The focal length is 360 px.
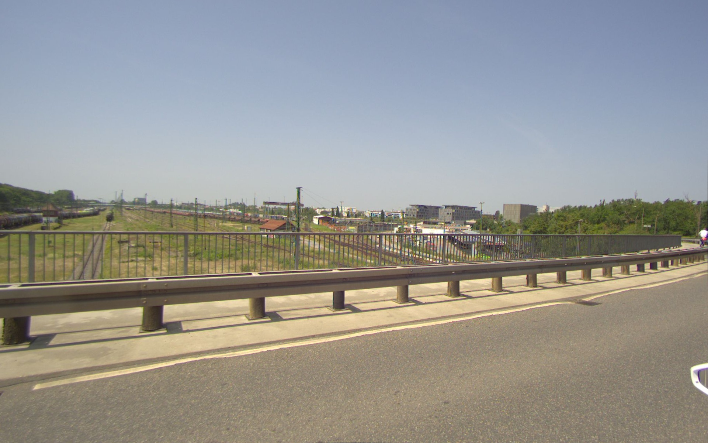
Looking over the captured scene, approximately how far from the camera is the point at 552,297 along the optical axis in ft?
25.4

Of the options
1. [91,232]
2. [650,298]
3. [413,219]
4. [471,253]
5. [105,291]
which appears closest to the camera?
[91,232]

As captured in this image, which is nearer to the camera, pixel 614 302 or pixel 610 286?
pixel 614 302

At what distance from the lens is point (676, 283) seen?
1025cm

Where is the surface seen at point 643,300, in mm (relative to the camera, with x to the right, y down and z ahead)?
(6100, 1560, 7720)

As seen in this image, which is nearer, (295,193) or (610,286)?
(610,286)

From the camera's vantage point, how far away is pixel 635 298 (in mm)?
8074

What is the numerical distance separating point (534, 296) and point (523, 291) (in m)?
0.36

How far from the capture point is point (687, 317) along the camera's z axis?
6278 mm

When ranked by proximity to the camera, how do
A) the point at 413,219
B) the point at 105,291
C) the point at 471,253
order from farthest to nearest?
the point at 413,219, the point at 105,291, the point at 471,253

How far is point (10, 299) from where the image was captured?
116 ft

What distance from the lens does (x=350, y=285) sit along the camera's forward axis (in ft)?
18.6

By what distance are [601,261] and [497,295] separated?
190 inches

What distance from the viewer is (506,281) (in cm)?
888

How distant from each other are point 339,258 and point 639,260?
67.5 metres

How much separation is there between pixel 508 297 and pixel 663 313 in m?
2.57

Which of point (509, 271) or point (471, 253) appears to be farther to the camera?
point (471, 253)

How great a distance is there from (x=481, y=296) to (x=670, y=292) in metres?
5.31

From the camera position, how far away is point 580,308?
6874mm

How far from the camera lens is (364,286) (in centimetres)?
587

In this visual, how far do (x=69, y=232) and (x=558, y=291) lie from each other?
9766 mm

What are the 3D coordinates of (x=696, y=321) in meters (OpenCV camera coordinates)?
(5.59, 1.54, 5.98)

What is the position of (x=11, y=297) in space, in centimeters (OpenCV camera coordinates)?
(-3384, 693, 3563)
